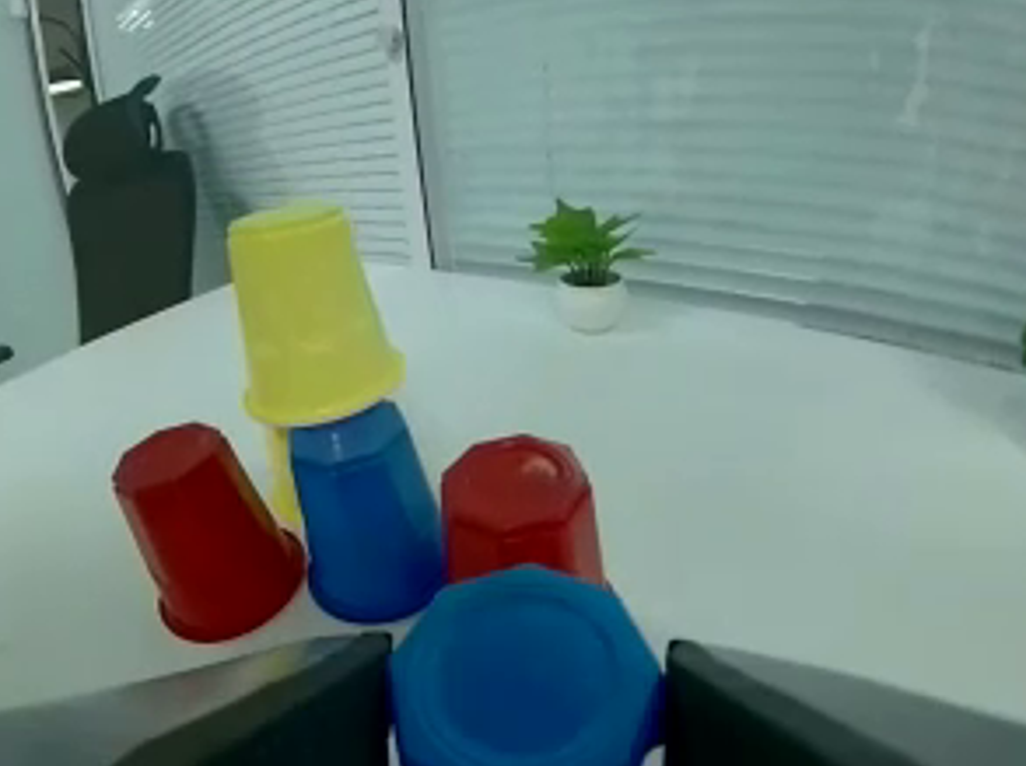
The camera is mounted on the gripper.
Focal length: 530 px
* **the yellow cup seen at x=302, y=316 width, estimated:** 5 centimetres.
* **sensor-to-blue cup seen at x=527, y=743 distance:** 7 centimetres.
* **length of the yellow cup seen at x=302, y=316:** 8 centimetres.
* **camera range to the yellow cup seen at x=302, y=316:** 19 centimetres.
